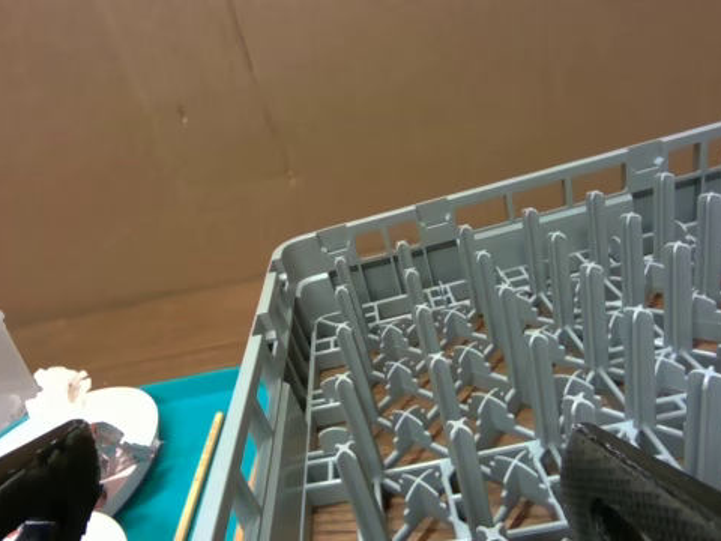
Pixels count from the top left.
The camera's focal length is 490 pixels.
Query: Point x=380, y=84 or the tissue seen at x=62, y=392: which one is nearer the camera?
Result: the tissue seen at x=62, y=392
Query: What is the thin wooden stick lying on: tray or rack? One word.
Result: Tray
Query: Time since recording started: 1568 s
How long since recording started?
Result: 1568 seconds
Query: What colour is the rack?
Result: The rack is grey.
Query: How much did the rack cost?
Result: Can't tell from the photo.
